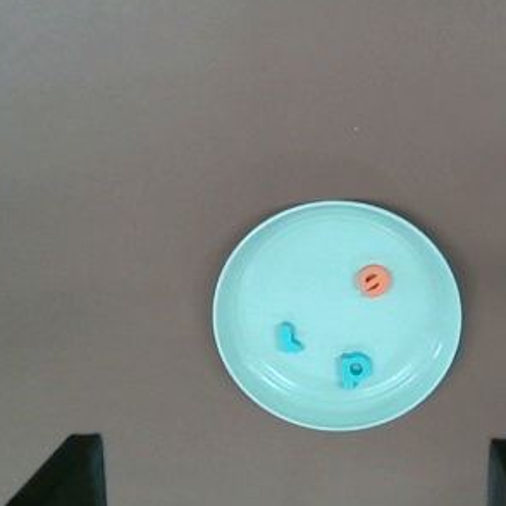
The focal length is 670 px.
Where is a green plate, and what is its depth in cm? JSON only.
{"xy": [283, 271], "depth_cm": 54.5}
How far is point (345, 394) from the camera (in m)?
0.571
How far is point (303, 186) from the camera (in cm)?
53.0
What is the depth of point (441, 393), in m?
0.574
